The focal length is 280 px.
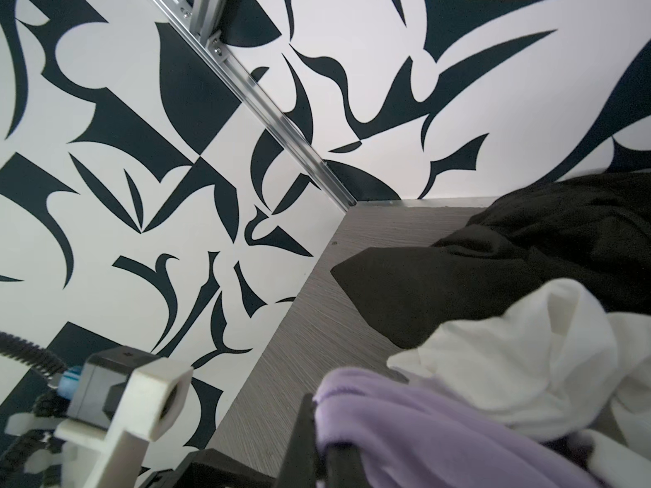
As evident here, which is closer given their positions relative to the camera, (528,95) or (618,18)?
(618,18)

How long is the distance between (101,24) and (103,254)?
33.1 cm

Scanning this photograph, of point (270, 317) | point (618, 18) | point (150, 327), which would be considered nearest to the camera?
point (618, 18)

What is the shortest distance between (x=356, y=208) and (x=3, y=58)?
570 millimetres

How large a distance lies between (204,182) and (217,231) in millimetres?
90

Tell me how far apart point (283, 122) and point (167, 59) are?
212 mm

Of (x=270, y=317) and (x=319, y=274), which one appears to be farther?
(x=270, y=317)

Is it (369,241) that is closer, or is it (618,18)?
(618,18)

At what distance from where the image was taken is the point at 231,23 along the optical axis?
433mm

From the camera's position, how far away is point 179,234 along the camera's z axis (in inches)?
19.90

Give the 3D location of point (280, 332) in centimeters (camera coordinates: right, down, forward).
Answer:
(-8.7, 16.0, 53.1)

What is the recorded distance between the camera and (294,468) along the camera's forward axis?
6.8 centimetres

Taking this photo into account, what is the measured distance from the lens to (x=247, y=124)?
1.805ft

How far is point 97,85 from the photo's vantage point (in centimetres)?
42.4

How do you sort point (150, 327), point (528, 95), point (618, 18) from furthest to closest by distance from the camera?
point (150, 327)
point (528, 95)
point (618, 18)

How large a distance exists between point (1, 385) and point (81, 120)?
1.266 feet

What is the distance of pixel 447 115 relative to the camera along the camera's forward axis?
35.0cm

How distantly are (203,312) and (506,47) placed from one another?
1.892 feet

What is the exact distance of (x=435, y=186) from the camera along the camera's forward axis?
0.46 metres

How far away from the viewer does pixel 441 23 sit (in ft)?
0.90

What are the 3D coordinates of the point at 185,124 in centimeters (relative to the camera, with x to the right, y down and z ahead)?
(-25.0, -19.9, 49.3)

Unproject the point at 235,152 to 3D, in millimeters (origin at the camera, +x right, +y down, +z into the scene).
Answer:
(-177, -167, 543)

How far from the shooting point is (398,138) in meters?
0.43
